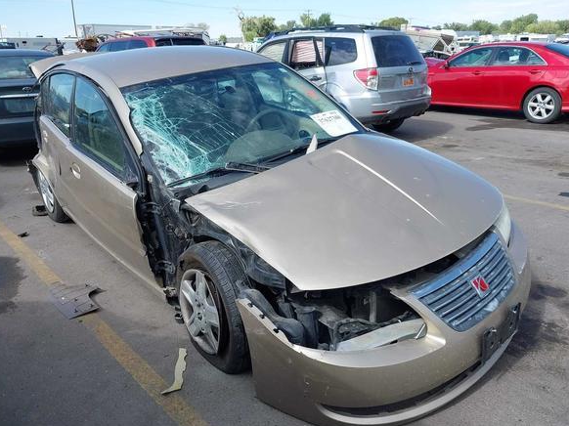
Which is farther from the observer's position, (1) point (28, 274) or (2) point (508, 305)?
(1) point (28, 274)

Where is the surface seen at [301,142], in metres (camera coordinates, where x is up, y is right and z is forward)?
(0.49, 0.12, 3.37)

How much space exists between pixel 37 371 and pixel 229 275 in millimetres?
1383

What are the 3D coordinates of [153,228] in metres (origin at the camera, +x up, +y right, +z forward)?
(-0.10, -0.82, 3.07)

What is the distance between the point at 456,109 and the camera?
466 inches

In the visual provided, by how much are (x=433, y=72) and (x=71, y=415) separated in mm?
10687

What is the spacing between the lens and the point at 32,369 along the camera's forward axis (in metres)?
2.90

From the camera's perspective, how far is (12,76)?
298 inches

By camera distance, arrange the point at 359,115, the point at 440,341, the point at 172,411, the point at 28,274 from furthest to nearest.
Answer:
the point at 359,115
the point at 28,274
the point at 172,411
the point at 440,341

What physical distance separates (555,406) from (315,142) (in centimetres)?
203

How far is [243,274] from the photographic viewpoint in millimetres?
2503

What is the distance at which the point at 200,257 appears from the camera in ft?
8.53

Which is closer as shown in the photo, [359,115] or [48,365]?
[48,365]

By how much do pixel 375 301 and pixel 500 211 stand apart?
1029mm

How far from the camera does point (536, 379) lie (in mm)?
2597

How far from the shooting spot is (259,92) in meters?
3.67

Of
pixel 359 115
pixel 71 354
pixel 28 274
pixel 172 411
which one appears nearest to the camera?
pixel 172 411

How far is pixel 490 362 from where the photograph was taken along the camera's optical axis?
2.46 m

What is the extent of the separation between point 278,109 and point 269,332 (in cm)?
193

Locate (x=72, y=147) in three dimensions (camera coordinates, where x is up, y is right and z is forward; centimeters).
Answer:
(53, -171, 394)

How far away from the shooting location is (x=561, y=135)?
336 inches

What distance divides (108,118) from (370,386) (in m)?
2.45

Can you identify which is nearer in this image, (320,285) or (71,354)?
(320,285)
